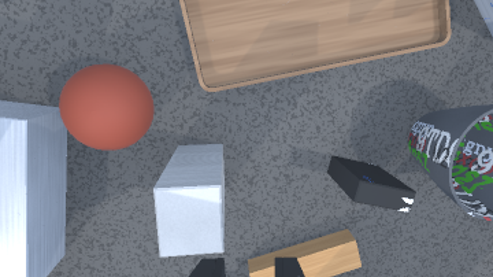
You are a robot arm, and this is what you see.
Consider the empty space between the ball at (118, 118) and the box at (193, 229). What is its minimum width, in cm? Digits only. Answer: 1.8
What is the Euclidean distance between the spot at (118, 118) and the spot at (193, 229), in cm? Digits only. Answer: 6.4
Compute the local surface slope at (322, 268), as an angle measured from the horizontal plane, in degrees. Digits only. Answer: 0
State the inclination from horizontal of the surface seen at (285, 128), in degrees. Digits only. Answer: 0
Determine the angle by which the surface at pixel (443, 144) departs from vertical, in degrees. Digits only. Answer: 8
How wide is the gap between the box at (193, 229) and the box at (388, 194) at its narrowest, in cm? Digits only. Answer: 6.4
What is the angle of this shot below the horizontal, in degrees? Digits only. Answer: 78
